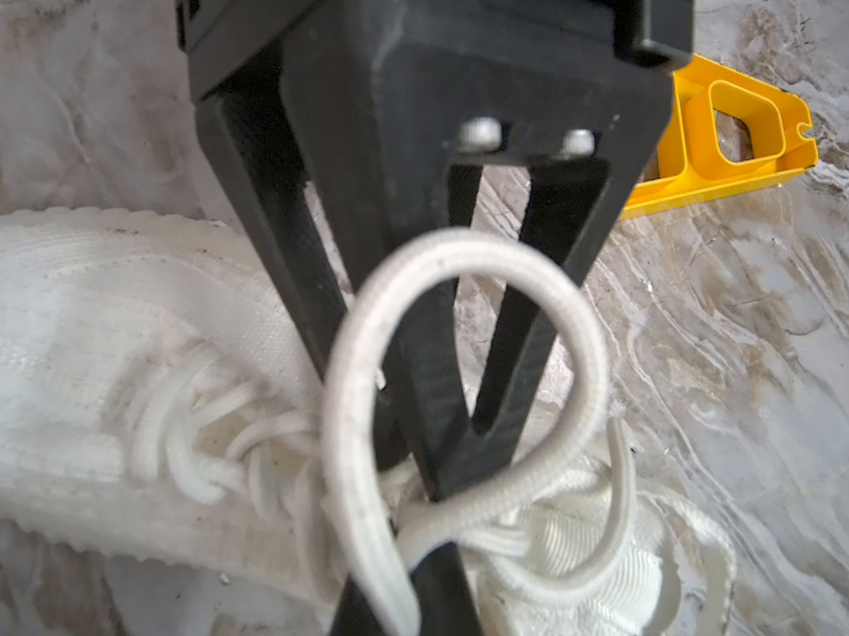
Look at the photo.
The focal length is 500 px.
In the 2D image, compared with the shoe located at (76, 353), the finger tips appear lower.
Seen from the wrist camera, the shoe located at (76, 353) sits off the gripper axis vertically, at 0.8 cm up.
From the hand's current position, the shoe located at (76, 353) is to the left.
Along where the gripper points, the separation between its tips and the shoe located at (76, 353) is 4.6 cm.
